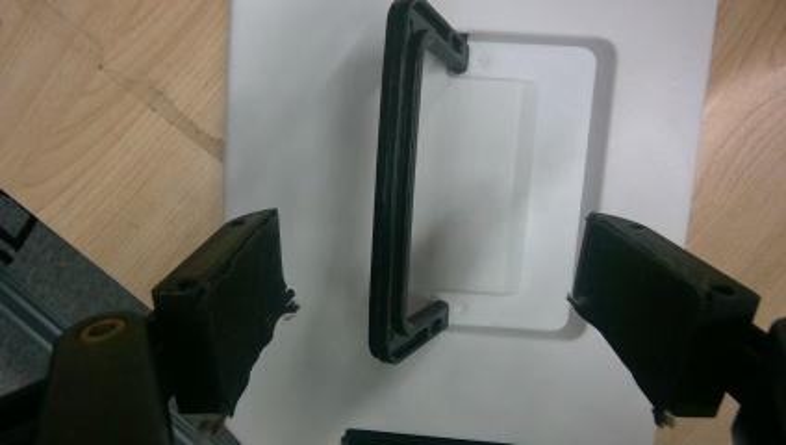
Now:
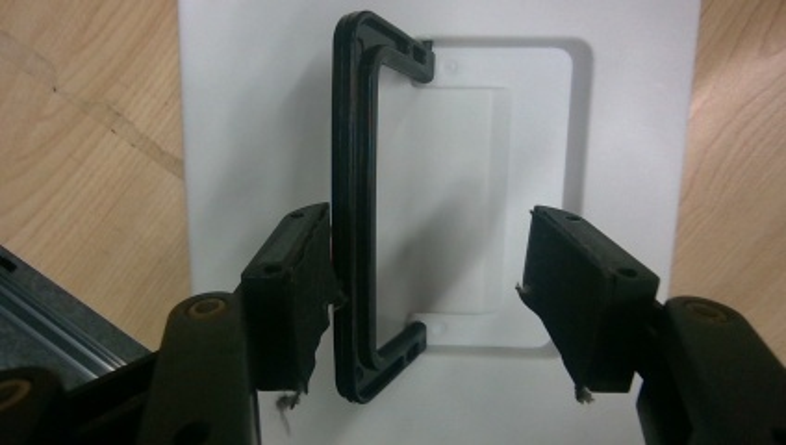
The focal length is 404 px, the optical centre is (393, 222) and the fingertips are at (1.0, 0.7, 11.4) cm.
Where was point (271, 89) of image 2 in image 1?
[314, 73]
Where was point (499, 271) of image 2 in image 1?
[520, 256]
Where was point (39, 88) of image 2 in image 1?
[86, 64]
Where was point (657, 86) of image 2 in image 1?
[675, 89]
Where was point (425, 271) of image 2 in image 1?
[449, 254]
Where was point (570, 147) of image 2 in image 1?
[591, 142]
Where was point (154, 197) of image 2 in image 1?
[187, 174]
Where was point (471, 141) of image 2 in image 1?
[499, 130]
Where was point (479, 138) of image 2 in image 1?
[507, 127]
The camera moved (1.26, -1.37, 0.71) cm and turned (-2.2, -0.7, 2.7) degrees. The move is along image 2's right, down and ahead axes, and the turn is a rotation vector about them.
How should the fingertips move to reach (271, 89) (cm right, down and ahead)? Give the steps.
Same point in image 1: (314, 73)
Lens distortion: small
Without the rotation = (314, 73) rotated by (2.2, 0.7, -2.7) degrees = (311, 59)
Shift in x = 311 − 271 = 40 px
Pixels from centre = 311 − 393 = -82 px
Depth = (focal length × move right − pixels from centre × move ahead) ÷ shift = (404 × 1.26 − (-82) × 0.71) ÷ 40 = (509.04 − (-58.22)) ÷ 40 = 567.26 ÷ 40 = 14.2 cm
Right of the camera = (x − centre x) × depth ÷ focal length = (271 − 393) × 14.2 ÷ 404 = -4.3 cm
Down from the camera = (y − centre y) × depth ÷ focal length = (89 − 222) × 14.2 ÷ 404 = -4.7 cm
Offset = (right, down, depth) − fingertips = (-4.3, -4.7, 14.2) − (1.0, 0.7, 11.4) = (-5.3, -5.4, 2.8) cm
If I closed now, would that point be between the fingertips? no
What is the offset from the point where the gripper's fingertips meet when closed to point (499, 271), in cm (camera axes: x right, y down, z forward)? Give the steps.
Same point in image 1: (520, 256)
Lens distortion: small
Without the rotation = (520, 256) rotated by (2.2, 0.7, -2.7) degrees = (526, 234)
Shift in y = 234 − 271 = -37 px
Pixels from centre = 234 − 222 = 12 px
Depth = (focal length × move down − pixels from centre × move ahead) ÷ shift = (404 × (-1.37) − 12 × 0.71) ÷ (-37) = (-553.48 − 8.52) ÷ (-37) = -562 ÷ (-37) = 15.2 cm
Right of the camera = (x − centre x) × depth ÷ focal length = (499 − 393) × 15.2 ÷ 404 = 4.0 cm
Down from the camera = (y − centre y) × depth ÷ focal length = (271 − 222) × 15.2 ÷ 404 = 1.8 cm
Offset = (right, down, depth) − fingertips = (4.0, 1.8, 15.2) − (1.0, 0.7, 11.4) = (3.0, 1.1, 3.8) cm
If I closed now, would that point be between the fingertips? no
